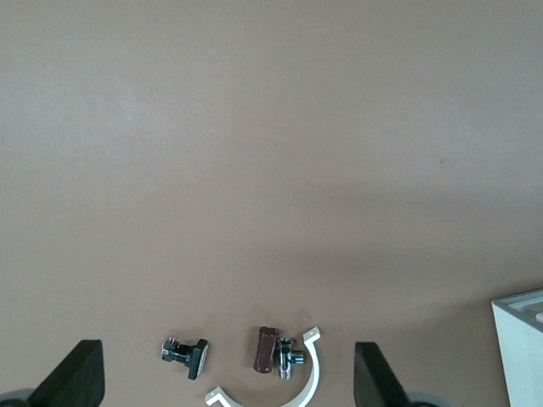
The distance from the camera to pixel (289,76) is 60 centimeters.
Pixel (174,96) sits 59 centimeters from the camera.
The real-world distance between pixel (238,121) and pixel (345,149) is approximately 16 centimeters.
